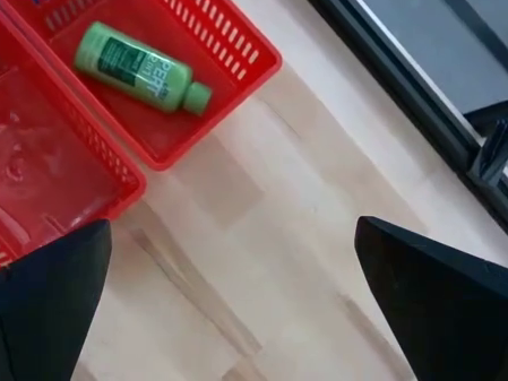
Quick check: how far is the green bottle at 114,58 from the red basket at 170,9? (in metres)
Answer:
Around 0.070 metres.
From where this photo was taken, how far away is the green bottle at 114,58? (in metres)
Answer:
Around 0.253 metres.
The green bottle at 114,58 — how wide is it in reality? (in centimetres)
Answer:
Around 3.6 centimetres.
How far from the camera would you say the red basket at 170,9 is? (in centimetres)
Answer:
Around 28.8 centimetres.
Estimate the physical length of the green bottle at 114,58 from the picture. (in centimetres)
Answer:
Around 9.6 centimetres.
